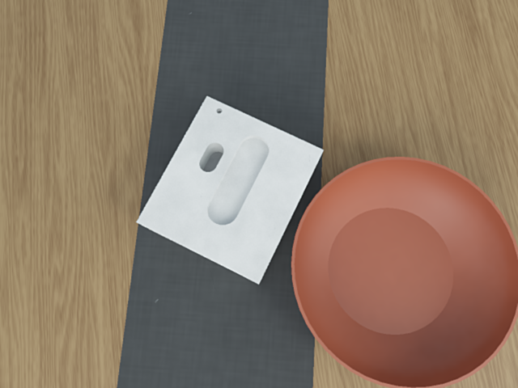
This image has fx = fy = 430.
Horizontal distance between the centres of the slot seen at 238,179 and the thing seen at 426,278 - 19 centimeters
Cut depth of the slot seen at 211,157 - 3 centimeters
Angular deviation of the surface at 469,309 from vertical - 53 deg
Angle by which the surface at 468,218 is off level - 47 deg
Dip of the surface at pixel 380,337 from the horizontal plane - 31 deg
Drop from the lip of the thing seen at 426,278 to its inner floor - 5 centimeters
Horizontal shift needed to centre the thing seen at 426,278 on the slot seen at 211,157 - 22 centimeters
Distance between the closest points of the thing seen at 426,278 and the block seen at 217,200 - 1 centimeter
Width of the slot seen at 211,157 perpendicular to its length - 2 centimeters
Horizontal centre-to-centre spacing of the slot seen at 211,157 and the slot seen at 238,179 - 4 centimeters
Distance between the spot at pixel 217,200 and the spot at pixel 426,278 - 24 centimeters
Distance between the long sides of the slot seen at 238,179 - 3 centimeters
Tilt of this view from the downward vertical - 12 deg
